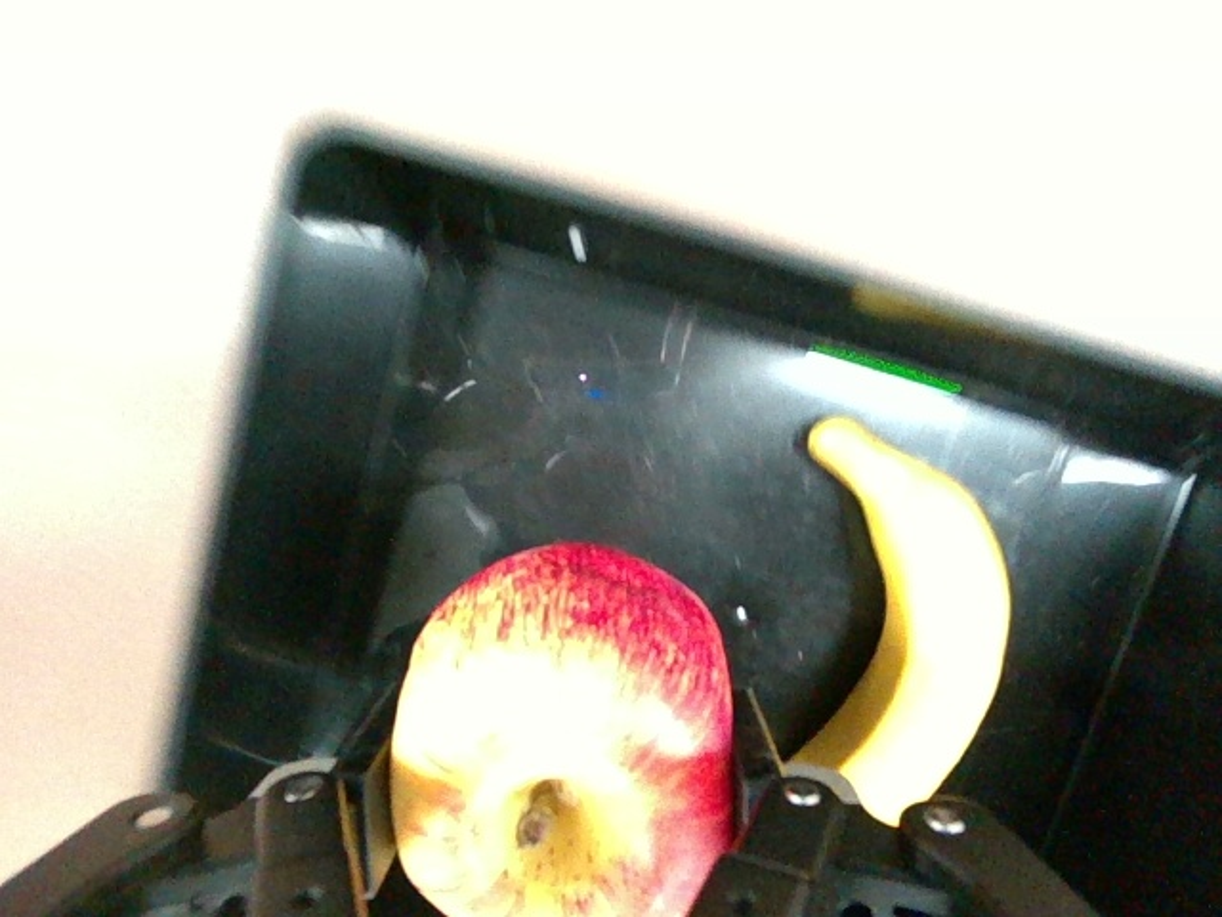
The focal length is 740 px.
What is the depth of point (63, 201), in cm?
26.8
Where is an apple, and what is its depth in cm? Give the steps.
Location: (562, 772)
Edge pixels: (394, 729), (730, 729)
Span in the image = 730 - 394 = 336 px
Actual span ≈ 5.8 cm
Depth = focal length · actual span / span in the image = 740 · 5.8 / 336 = 12.8 cm
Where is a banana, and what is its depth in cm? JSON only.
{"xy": [913, 711], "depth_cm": 25.1}
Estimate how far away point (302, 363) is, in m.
0.208
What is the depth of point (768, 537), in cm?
28.2
